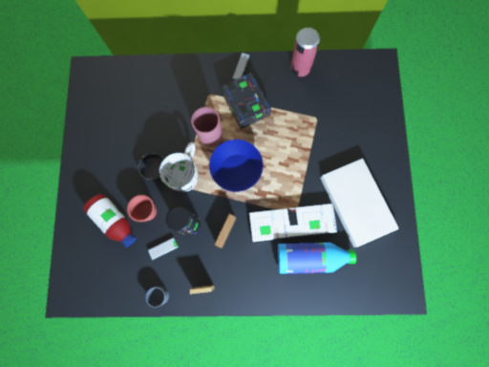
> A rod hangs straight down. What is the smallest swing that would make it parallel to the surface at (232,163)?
90 deg
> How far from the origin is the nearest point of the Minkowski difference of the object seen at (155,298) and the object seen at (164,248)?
6.3 centimeters
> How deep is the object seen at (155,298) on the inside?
3.4 centimeters
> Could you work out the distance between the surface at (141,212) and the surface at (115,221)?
7.2 centimeters
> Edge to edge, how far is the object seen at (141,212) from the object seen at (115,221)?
1.6 centimeters
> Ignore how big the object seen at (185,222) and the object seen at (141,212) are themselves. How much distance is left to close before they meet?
5.2 centimeters
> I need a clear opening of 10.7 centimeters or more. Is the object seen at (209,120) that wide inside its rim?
no
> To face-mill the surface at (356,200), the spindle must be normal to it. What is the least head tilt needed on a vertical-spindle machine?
0 deg
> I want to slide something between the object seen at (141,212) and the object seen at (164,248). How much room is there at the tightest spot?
6.3 centimeters
